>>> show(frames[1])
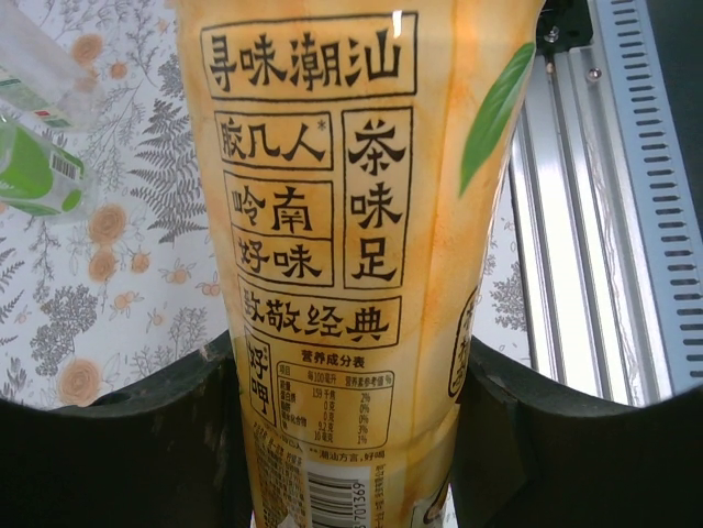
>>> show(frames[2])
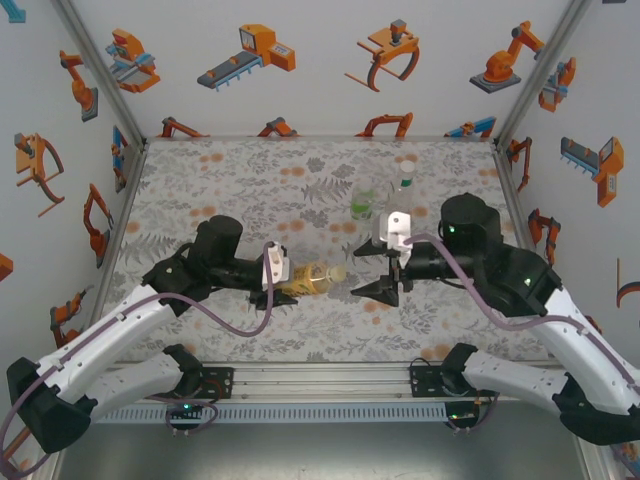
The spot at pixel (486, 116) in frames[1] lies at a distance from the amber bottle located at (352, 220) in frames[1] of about 2.4 cm.
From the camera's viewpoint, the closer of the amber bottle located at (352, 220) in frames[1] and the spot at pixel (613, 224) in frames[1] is the amber bottle located at (352, 220) in frames[1].
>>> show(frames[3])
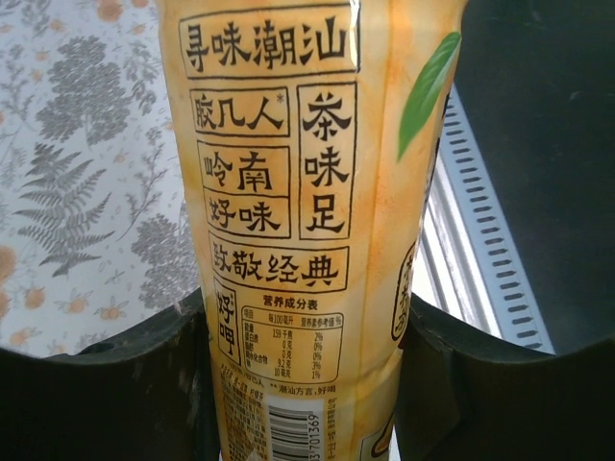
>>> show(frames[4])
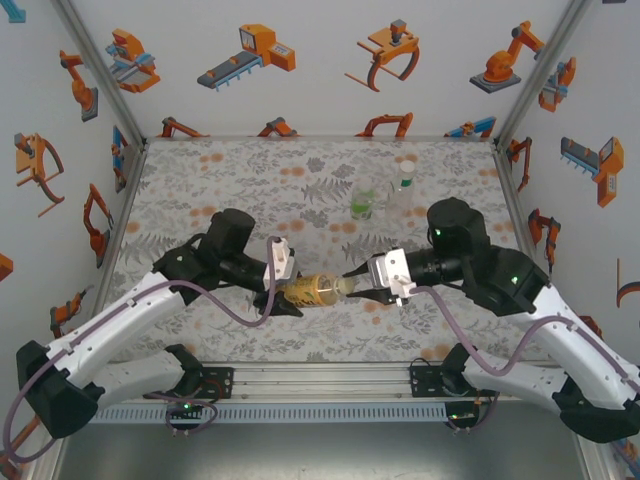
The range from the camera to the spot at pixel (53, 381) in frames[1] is 37.9 cm.
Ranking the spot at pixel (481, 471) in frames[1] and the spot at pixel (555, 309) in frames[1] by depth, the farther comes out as the spot at pixel (555, 309) in frames[1].
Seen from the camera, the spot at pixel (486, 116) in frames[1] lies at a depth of 6.2 cm.
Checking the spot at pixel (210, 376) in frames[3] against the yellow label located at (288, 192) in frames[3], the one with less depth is the yellow label located at (288, 192) in frames[3].
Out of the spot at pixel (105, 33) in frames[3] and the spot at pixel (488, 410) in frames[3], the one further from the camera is the spot at pixel (105, 33) in frames[3].
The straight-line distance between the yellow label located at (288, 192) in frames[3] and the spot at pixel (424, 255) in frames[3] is 31.8 cm.
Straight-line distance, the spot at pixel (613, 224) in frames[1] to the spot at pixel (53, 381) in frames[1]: 49.1 cm.
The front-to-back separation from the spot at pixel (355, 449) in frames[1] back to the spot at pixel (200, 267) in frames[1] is 30.2 cm.
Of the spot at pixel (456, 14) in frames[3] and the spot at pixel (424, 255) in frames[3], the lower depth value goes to the spot at pixel (456, 14) in frames[3].
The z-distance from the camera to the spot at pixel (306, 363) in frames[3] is 8.2 cm.
